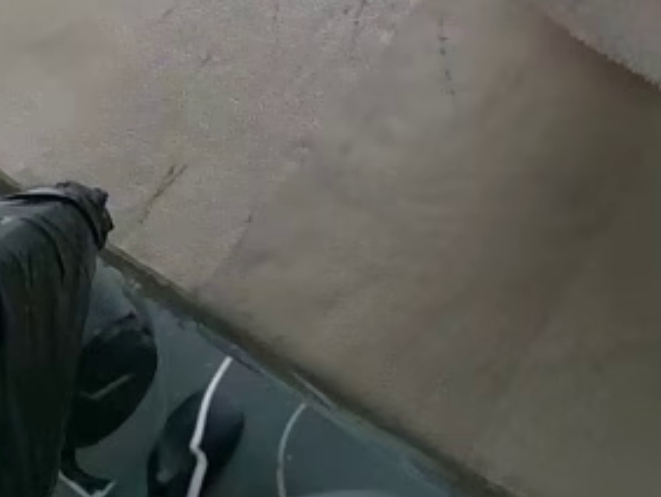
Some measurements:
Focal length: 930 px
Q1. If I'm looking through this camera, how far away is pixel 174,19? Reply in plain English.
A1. The distance from the camera to pixel 174,19 is 17.4cm.

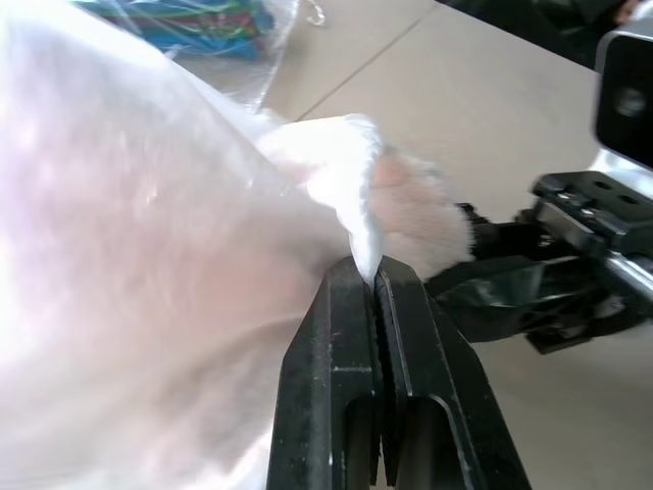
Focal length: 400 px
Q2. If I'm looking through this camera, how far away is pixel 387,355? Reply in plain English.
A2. The distance from the camera to pixel 387,355 is 6.3cm.

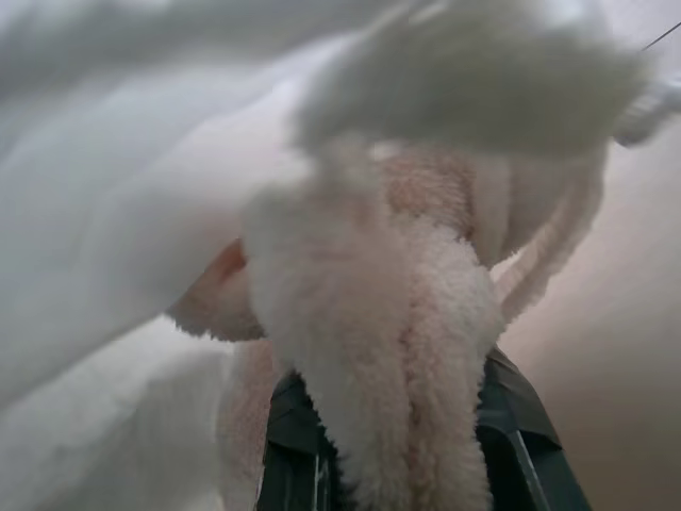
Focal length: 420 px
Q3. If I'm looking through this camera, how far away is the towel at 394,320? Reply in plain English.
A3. The distance from the camera to the towel at 394,320 is 5.9cm.

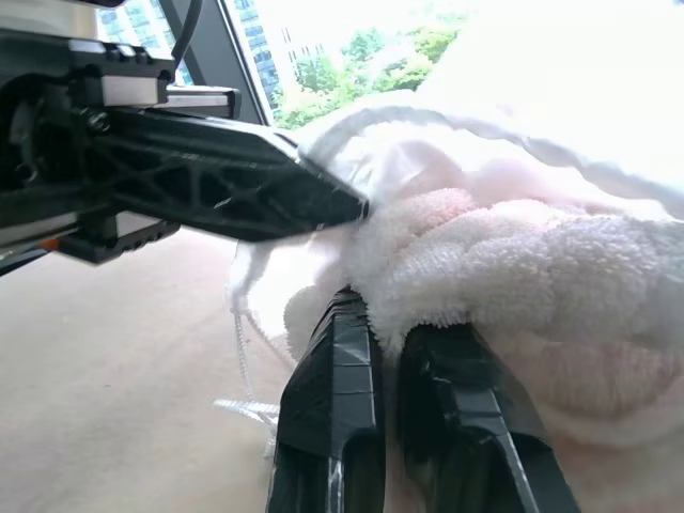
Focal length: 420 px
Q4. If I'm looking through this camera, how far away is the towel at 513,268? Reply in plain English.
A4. The distance from the camera to the towel at 513,268 is 6.4cm.

